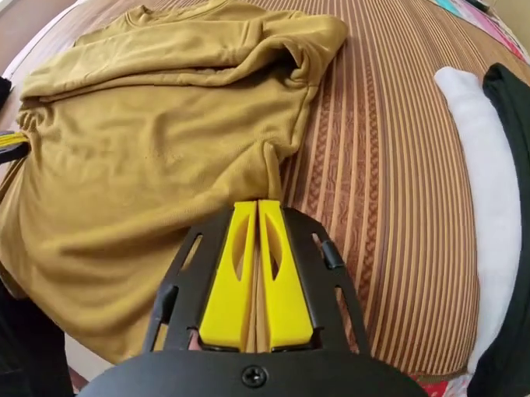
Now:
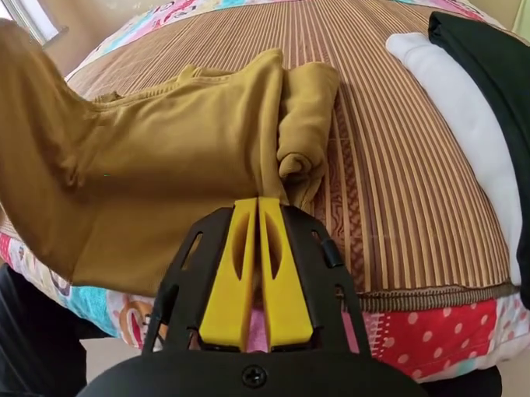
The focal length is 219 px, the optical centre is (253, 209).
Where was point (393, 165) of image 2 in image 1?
[411, 241]
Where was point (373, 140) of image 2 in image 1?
[400, 205]
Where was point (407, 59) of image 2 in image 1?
[455, 105]
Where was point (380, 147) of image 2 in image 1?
[405, 215]
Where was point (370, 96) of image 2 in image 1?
[408, 141]
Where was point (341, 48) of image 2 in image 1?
[385, 58]
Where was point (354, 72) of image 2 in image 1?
[396, 98]
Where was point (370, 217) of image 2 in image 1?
[374, 297]
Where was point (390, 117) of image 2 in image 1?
[422, 176]
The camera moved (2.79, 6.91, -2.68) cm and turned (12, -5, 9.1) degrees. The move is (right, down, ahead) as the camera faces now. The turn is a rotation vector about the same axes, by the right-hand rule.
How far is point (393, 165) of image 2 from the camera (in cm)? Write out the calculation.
Same point in image 1: (411, 241)
Lens distortion: too large to triangulate
Depth by eye ≈ 15.6 cm
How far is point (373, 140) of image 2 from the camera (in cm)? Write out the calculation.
Same point in image 1: (400, 205)
Lens distortion: too large to triangulate
Depth by eye ≈ 17.3 cm
